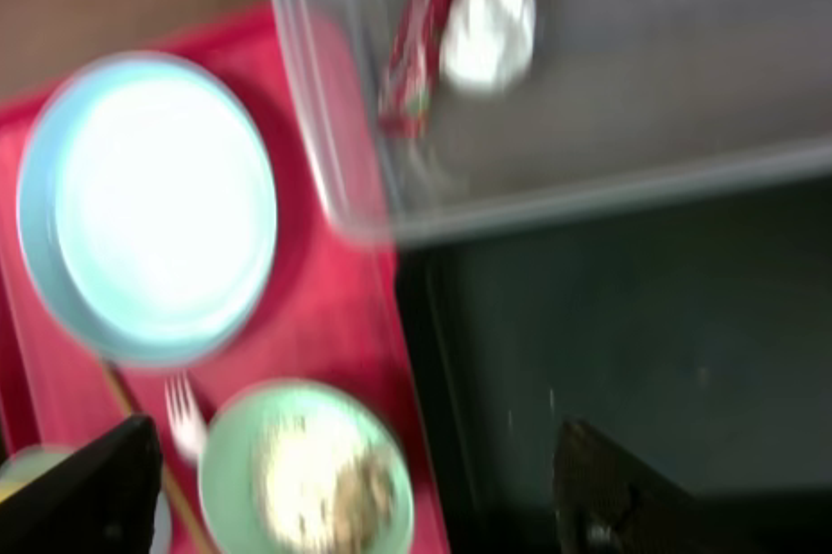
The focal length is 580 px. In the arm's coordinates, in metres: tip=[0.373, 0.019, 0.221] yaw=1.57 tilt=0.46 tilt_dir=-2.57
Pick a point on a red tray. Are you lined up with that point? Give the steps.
Red tray: at (321, 330)
Going straight down, the gripper lands at: (466, 278)
Gap right in the picture ≈ -0.083 m
Gap up in the picture ≈ -0.035 m
Picture right, in the arm's axes = (cos(yaw), sin(yaw)) = (cos(1.57), sin(1.57)) = (0.001, 1.000)
Picture up, in the arm's axes = (-sin(yaw), cos(yaw)) = (-1.000, 0.001)
Move = gap right · picture right + gap up · picture up = -0.083 · (0.001, 1.000) + (-0.035) · (-1.000, 0.001) = (0.035, -0.083) m
Goal = tip + move = (0.373, 0.019) + (0.035, -0.083) = (0.408, -0.064) m
Distance to move = √(0.035² + (-0.083)²) = 0.090 m
Lined up (within 0.02 m)? 0.090 ≥ 0.02, so no
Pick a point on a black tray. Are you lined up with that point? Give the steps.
Black tray: at (712, 327)
Going straight down, the gripper lands at: (466, 278)
Gap right in the picture ≈ 0.119 m
Gap up in the picture ≈ -0.019 m
Picture right, in the arm's axes = (cos(yaw), sin(yaw)) = (cos(1.57), sin(1.57)) = (0.001, 1.000)
Picture up, in the arm's axes = (-sin(yaw), cos(yaw)) = (-1.000, 0.001)
Move = gap right · picture right + gap up · picture up = 0.119 · (0.001, 1.000) + (-0.019) · (-1.000, 0.001) = (0.019, 0.119) m
Goal = tip + move = (0.373, 0.019) + (0.019, 0.119) = (0.392, 0.138) m
Distance to move = √(0.019² + 0.119²) = 0.121 m
Lined up (within 0.02 m)? 0.121 ≥ 0.02, so no
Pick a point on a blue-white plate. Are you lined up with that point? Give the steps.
Blue-white plate: at (147, 194)
Going straight down, the gripper lands at: (466, 278)
Gap right in the picture ≈ -0.200 m
Gap up in the picture ≈ 0.045 m
Picture right, in the arm's axes = (cos(yaw), sin(yaw)) = (cos(1.57), sin(1.57)) = (0.001, 1.000)
Picture up, in the arm's axes = (-sin(yaw), cos(yaw)) = (-1.000, 0.001)
Move = gap right · picture right + gap up · picture up = -0.200 · (0.001, 1.000) + 0.045 · (-1.000, 0.001) = (-0.045, -0.200) m
Goal = tip + move = (0.373, 0.019) + (-0.045, -0.200) = (0.328, -0.181) m
Distance to move = √((-0.045)² + (-0.200)²) = 0.205 m
Lined up (within 0.02 m)? 0.205 ≥ 0.02, so no
